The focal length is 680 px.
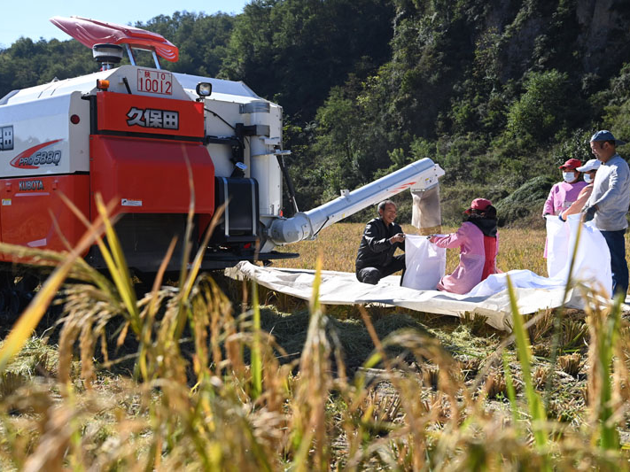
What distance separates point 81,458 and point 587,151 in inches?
1221

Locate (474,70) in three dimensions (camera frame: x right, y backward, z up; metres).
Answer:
(9.67, -41.29, 10.04)

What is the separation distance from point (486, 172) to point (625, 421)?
103ft

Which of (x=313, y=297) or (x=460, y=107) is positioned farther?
(x=460, y=107)

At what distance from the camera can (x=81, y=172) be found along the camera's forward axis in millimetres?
6332

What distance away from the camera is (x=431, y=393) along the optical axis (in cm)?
417

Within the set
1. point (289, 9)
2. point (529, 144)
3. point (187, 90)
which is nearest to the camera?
point (187, 90)

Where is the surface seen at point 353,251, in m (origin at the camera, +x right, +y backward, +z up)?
(0.81, -14.11, -0.31)

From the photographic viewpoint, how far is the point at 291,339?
20.4 feet

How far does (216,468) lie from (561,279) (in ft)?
19.3

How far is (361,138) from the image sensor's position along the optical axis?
44.7m

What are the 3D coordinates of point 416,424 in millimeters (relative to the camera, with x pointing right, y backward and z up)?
(207, -1384, -384)

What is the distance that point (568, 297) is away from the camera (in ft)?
19.2

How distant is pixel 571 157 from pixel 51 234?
28.2 metres

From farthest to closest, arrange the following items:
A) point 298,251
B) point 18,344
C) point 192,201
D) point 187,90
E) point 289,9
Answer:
point 289,9 → point 298,251 → point 187,90 → point 192,201 → point 18,344

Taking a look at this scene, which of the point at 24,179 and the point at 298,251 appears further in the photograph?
the point at 298,251

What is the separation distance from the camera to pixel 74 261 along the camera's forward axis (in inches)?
52.4

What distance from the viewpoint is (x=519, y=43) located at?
3895cm

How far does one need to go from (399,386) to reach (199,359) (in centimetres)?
48

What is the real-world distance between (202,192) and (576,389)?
3.83 m

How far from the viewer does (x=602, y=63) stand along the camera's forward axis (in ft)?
114

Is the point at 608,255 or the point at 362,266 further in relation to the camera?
the point at 362,266

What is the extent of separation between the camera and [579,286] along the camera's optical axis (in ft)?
4.58
